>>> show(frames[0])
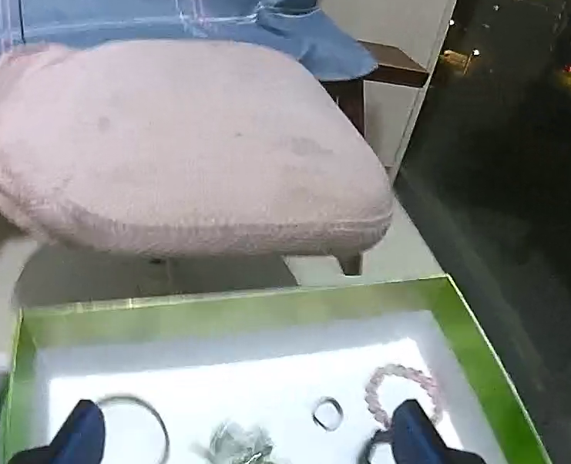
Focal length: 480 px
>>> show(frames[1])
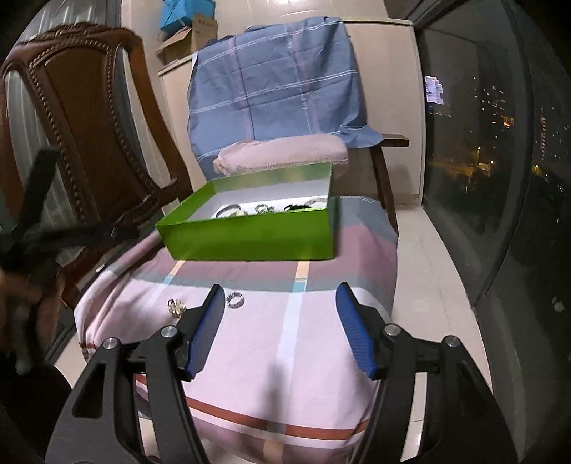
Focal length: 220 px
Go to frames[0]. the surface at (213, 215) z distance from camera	32.3 centimeters
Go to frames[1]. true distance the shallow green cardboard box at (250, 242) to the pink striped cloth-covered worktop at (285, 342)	14.2 centimeters
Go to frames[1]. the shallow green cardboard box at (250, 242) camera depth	28.8 centimeters
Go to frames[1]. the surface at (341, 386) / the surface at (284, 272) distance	15.9 centimeters
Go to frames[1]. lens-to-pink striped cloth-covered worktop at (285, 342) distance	18.7 centimeters
